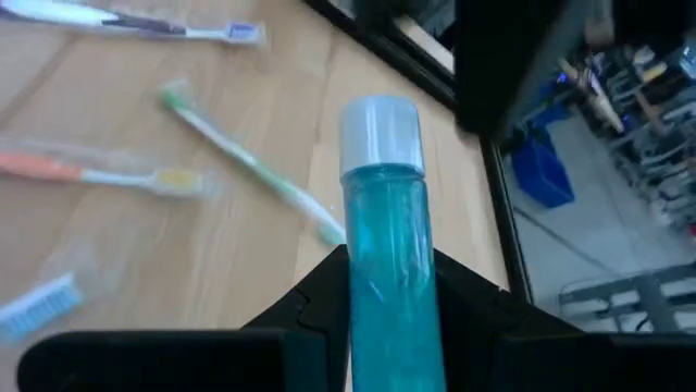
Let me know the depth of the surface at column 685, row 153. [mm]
4717
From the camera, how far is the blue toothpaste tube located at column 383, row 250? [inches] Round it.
3
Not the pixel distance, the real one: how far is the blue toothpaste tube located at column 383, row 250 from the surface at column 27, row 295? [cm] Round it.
18
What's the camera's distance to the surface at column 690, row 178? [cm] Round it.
473
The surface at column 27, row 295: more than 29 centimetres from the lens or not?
no
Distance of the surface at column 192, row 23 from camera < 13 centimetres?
no
